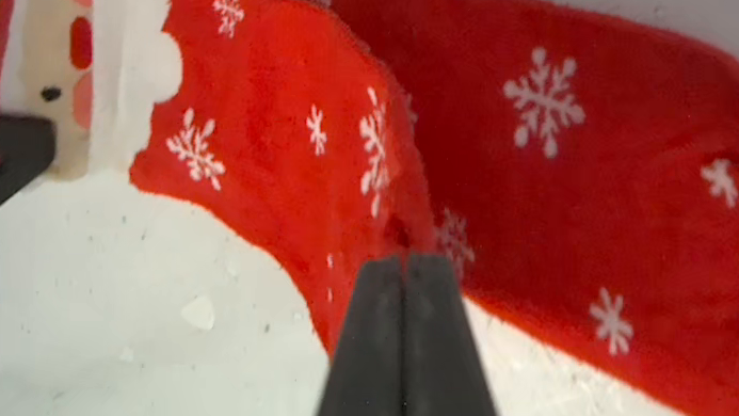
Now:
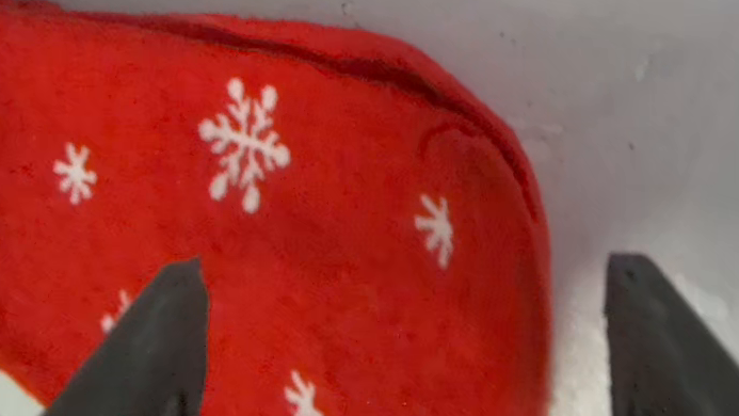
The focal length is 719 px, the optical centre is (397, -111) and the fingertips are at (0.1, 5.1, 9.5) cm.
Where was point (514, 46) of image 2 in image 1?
out of view
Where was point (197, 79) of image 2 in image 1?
[504, 46]
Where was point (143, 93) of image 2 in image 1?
[453, 52]
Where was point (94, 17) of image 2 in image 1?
out of view
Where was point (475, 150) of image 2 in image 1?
out of view
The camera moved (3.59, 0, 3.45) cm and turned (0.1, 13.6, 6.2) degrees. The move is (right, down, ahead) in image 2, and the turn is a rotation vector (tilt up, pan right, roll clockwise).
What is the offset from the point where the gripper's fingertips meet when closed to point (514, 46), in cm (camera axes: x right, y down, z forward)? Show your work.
In image 1: out of view, so can't triangulate
Depth: about 14.6 cm
Right of the camera: about 2.4 cm
Down from the camera: about 3.0 cm
From the fingertips = (right, down, depth) - fingertips = (2.4, 3.0, 14.6) - (0.1, 5.1, 9.5) = (2.3, -2.1, 5.1) cm
Between the fingers? no
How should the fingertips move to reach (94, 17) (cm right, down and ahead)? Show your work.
In image 1: out of view, so can't triangulate
Depth: about 17.7 cm
Right of the camera: about -7.5 cm
Down from the camera: about 3.0 cm
From the fingertips = (right, down, depth) - fingertips = (-7.5, 3.0, 17.7) - (0.1, 5.1, 9.5) = (-7.6, -2.1, 8.2) cm
Between the fingers? no
